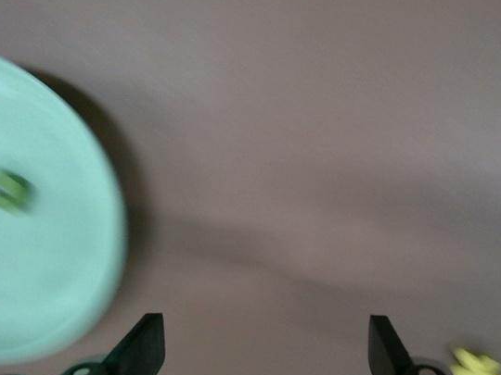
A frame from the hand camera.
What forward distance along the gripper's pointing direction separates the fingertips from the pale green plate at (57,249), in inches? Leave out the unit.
3.1

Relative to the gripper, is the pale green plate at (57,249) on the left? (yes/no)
yes

